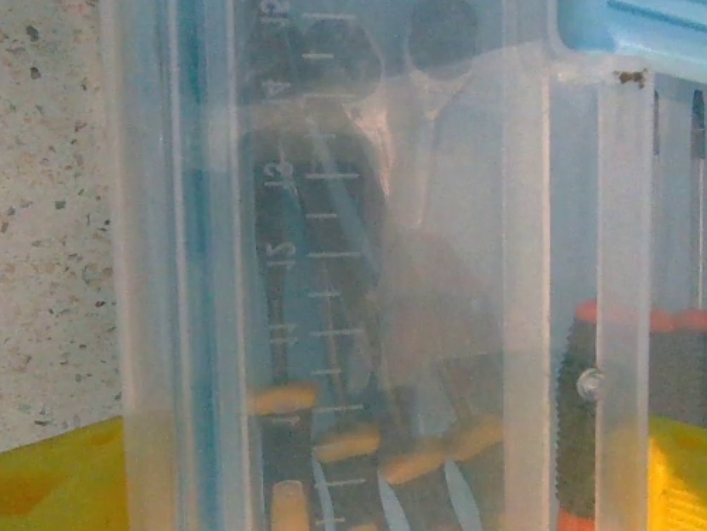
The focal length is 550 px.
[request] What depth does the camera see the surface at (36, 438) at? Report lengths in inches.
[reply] 7 inches
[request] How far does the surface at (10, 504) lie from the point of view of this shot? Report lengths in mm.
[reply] 75 millimetres
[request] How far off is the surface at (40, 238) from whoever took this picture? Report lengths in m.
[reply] 0.17 metres
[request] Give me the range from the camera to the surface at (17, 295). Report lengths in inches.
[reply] 7 inches
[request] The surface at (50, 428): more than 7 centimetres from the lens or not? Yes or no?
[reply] yes
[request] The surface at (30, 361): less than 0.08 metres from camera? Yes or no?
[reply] no
